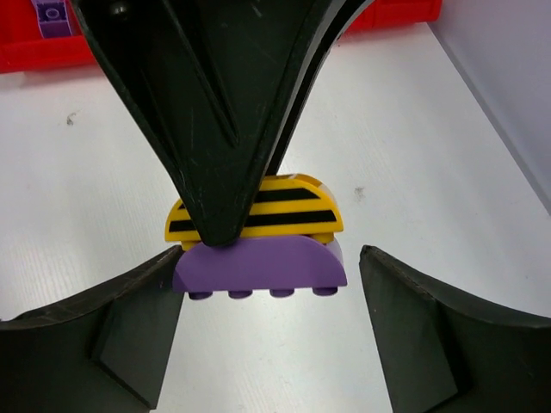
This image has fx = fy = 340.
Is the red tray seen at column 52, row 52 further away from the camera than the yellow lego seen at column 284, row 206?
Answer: yes
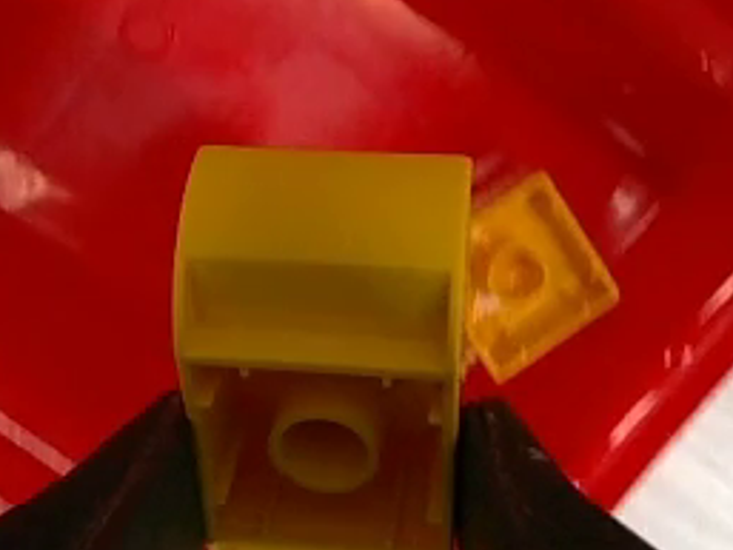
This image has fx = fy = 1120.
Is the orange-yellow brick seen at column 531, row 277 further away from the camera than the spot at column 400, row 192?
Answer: yes
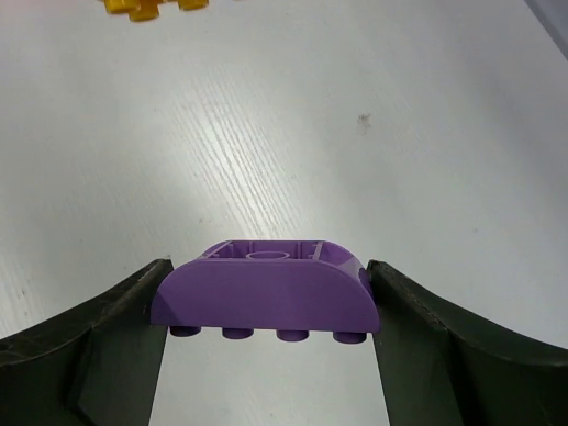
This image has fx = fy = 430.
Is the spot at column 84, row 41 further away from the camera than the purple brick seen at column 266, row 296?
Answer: yes
